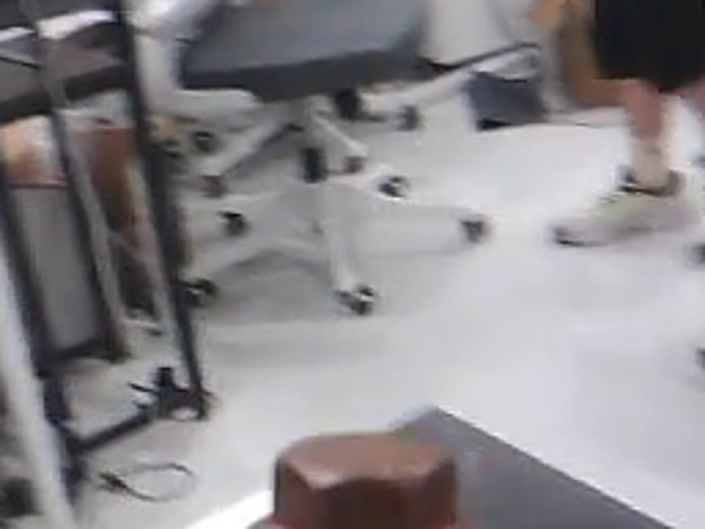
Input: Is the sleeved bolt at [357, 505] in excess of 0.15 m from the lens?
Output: no
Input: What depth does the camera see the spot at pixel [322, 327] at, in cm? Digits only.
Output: 260.2
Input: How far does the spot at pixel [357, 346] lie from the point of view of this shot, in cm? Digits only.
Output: 250.7
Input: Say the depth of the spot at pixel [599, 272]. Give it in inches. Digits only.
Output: 102.7
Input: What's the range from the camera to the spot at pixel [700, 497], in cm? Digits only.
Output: 190.4
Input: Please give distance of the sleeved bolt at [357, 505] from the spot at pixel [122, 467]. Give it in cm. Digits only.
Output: 221.3
